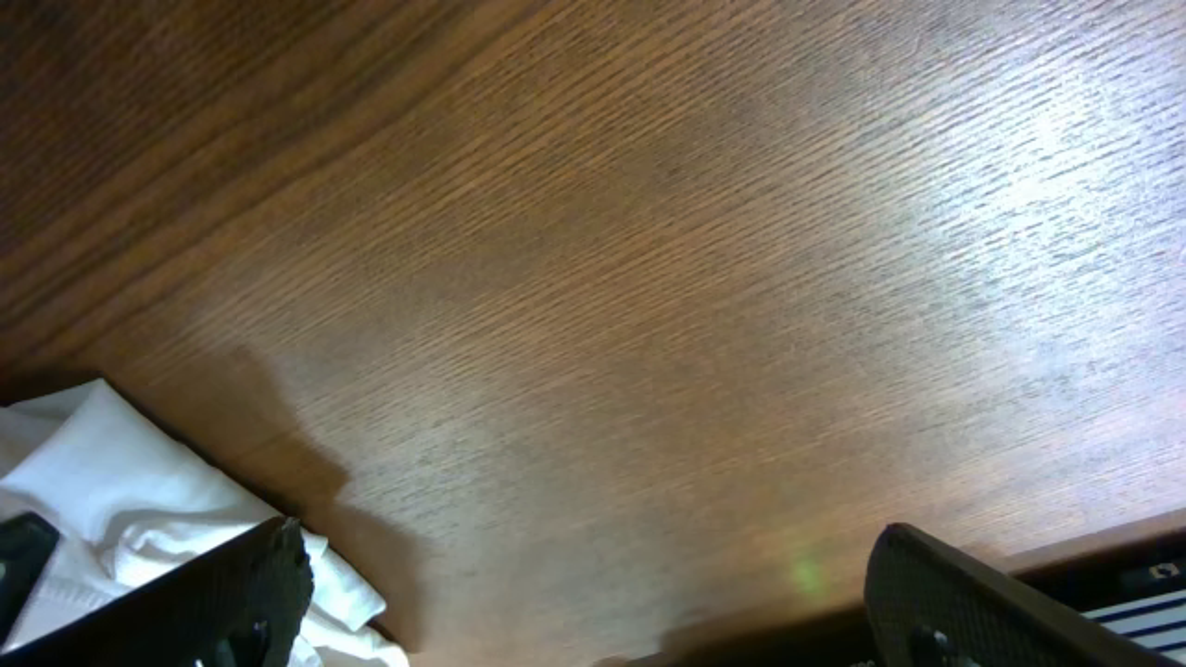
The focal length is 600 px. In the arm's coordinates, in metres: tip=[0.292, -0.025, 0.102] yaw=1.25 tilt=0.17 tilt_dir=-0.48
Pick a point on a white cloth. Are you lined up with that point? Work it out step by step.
White cloth: pixel (141, 506)
Spot straight below the gripper: (599, 238)
Gap right in the image ≈ -0.184 m
Gap up in the image ≈ -0.114 m
Image right, in the arm's axes = (cos(yaw), sin(yaw)) = (cos(1.25), sin(1.25)) = (0.315, 0.949)
Image up, in the arm's axes = (-sin(yaw), cos(yaw)) = (-0.949, 0.315)
Move = gap right * image right + gap up * image up = -0.184 * (0.315, 0.949) + (-0.114) * (-0.949, 0.315) = (0.050, -0.211) m
New position = tip + move = (0.292, -0.025) + (0.050, -0.211) = (0.342, -0.236) m
Length of the move = sqrt(0.050^2 + (-0.211)^2) = 0.217 m
Lined up (within 0.02 m)? 0.217 >= 0.02, so no
